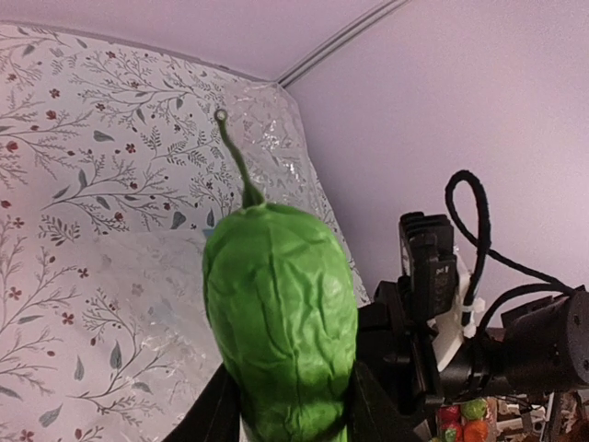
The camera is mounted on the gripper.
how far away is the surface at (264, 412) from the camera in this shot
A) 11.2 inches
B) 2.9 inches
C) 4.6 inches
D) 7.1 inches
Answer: B
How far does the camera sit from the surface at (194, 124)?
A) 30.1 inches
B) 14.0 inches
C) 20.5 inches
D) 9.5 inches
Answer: C
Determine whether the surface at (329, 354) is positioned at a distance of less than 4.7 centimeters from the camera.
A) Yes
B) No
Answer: B
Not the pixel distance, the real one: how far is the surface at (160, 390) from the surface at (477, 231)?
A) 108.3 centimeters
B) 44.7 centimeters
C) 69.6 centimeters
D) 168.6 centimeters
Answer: C
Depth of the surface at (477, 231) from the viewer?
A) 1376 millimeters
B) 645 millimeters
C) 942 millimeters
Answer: B
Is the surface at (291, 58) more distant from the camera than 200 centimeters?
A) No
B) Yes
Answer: A
